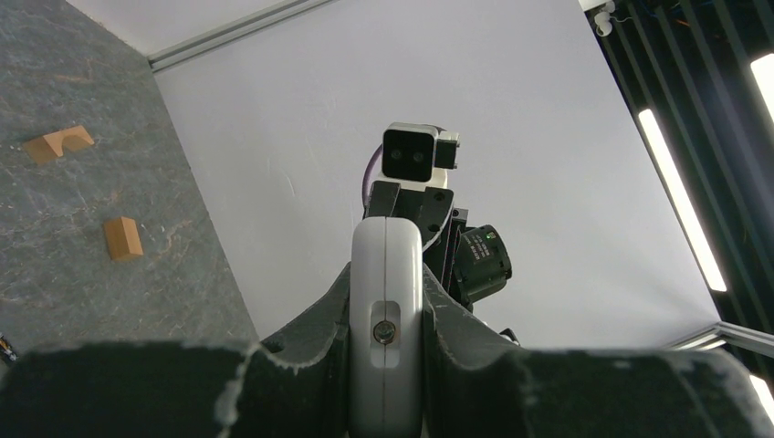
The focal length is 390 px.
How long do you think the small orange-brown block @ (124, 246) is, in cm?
5.4

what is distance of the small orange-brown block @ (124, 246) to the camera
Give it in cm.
47.9

